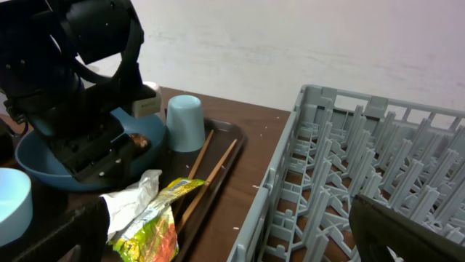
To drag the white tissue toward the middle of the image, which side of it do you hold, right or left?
Right.
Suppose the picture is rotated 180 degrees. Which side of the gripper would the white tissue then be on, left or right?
Right.
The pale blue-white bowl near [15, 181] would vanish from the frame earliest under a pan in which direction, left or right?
Right.
